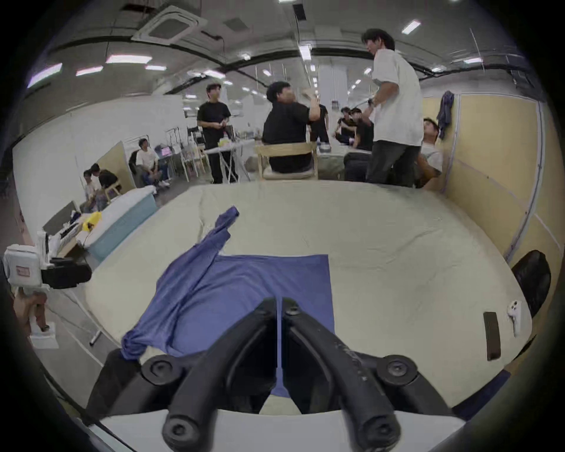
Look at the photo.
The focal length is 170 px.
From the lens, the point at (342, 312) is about 0.339m away.
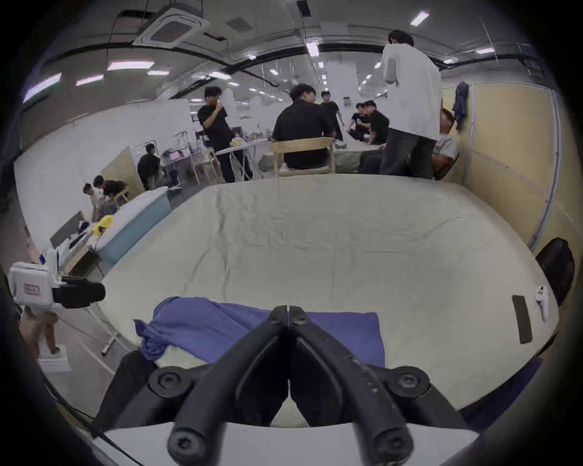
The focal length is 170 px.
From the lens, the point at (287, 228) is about 0.608m away.
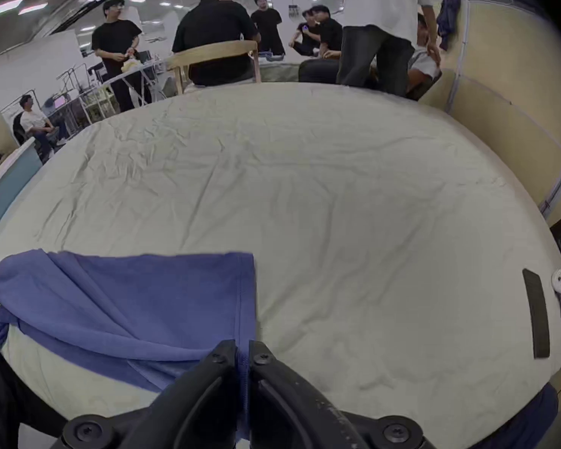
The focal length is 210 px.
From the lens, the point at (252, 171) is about 0.349m away.
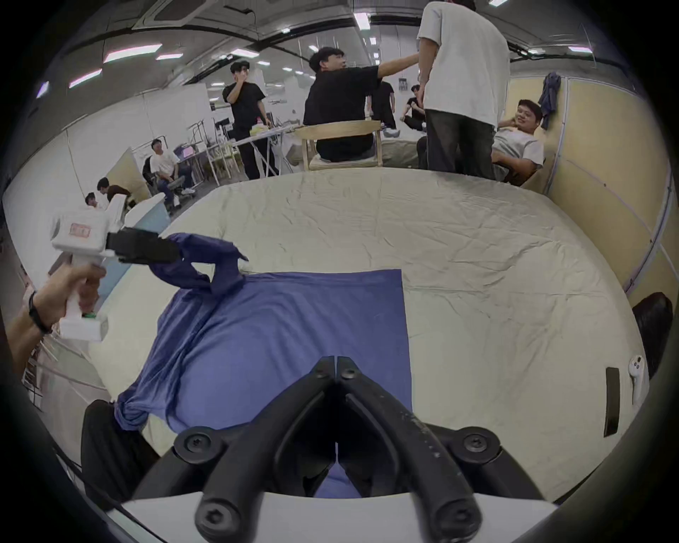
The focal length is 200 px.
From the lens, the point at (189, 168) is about 2.616m away.
